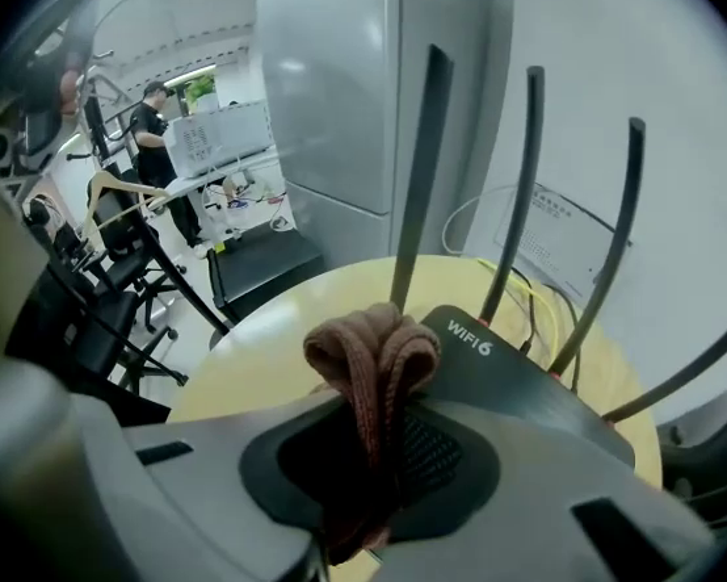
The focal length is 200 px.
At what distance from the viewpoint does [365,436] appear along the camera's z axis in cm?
8.1

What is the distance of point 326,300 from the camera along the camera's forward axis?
242 mm

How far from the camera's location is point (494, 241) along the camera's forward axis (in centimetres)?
52.6

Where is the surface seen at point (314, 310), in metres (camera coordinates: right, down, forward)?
(-0.059, 0.023, 0.232)

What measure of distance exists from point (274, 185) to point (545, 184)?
3255 millimetres

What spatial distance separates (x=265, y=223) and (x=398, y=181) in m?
0.748

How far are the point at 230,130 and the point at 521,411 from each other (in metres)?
1.188

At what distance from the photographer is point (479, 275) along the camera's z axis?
0.264 metres

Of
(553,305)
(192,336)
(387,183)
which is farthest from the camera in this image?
(192,336)

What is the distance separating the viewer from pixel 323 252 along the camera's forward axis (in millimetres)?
754

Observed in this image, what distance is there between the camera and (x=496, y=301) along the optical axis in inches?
5.78

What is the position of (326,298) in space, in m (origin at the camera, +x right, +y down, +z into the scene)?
(-0.046, 0.010, 0.243)

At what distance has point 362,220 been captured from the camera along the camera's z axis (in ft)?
1.654

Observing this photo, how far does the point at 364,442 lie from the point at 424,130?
0.148 meters

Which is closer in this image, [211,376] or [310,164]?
[211,376]

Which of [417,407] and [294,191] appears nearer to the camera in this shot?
[417,407]

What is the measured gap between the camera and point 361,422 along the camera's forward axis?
0.270 feet
